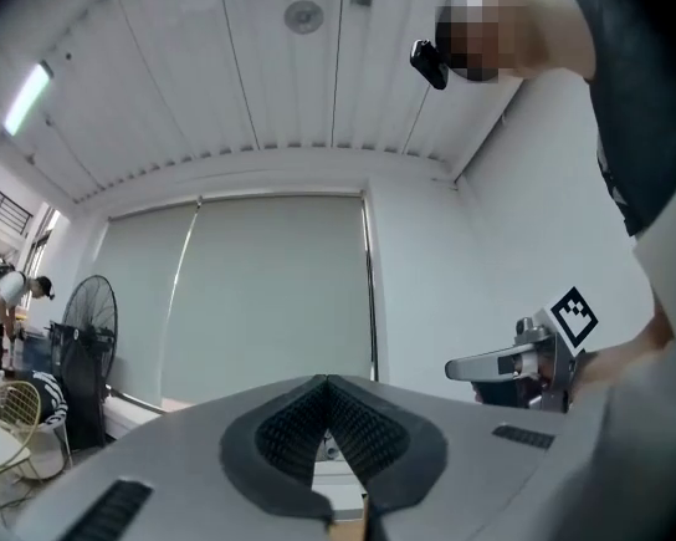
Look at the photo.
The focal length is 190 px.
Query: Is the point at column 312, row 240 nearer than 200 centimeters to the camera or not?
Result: yes
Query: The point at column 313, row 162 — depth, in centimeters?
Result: 163.3 centimeters
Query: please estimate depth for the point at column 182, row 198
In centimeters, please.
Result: 161.0 centimeters
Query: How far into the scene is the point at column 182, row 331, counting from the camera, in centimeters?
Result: 120.3 centimeters
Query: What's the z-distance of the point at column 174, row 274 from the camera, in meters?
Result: 1.368 meters
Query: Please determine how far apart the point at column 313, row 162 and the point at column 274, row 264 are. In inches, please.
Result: 40.3 inches
